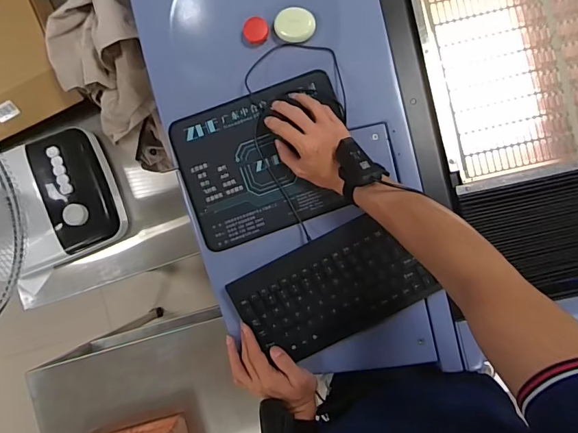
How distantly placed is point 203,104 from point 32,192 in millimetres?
495

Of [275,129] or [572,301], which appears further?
[572,301]

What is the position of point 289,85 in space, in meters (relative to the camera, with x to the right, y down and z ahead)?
(0.001, -0.194, 0.598)

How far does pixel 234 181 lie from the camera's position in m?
0.611

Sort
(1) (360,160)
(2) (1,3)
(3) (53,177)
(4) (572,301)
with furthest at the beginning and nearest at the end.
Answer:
1. (4) (572,301)
2. (2) (1,3)
3. (3) (53,177)
4. (1) (360,160)

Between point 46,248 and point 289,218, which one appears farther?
point 46,248

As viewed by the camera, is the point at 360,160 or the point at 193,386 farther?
the point at 193,386

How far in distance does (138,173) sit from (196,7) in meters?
0.419

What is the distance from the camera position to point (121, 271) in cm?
93.2

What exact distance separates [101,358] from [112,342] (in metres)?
0.208

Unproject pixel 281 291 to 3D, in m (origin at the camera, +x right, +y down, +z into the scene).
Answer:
(-0.010, 0.108, 0.577)

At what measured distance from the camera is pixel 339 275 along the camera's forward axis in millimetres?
570

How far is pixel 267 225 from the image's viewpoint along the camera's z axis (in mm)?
606

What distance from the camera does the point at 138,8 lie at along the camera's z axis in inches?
24.41

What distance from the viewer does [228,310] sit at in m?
0.604

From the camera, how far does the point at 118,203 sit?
0.899 meters

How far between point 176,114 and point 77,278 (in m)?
0.486

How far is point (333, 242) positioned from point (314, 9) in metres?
0.358

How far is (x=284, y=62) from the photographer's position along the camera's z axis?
61.5cm

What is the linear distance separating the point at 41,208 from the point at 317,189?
25.78 inches

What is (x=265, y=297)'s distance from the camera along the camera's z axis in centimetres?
57.8

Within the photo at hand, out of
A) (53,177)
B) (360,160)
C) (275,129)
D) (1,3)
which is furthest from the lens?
(1,3)

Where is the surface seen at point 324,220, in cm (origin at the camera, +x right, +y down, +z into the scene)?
(5.3, 0.7, 59.0)
